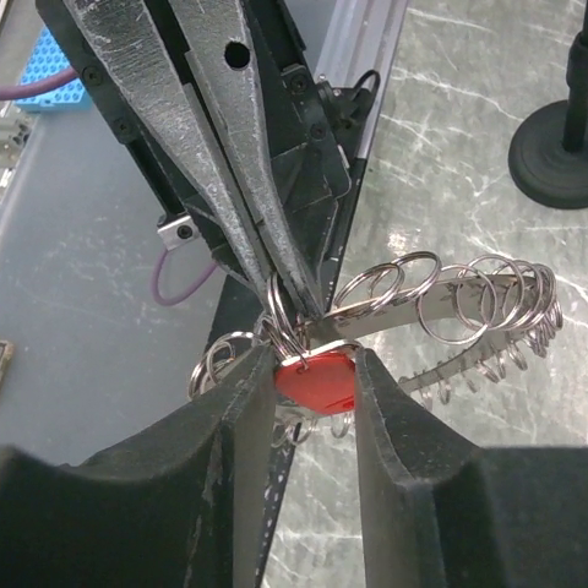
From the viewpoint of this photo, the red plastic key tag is 144 mm away.
